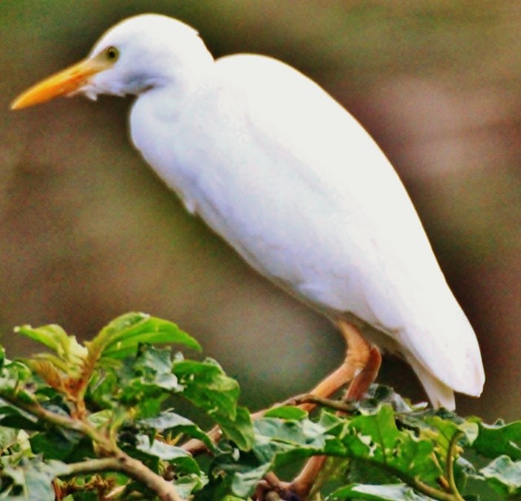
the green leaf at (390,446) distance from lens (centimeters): 136.3
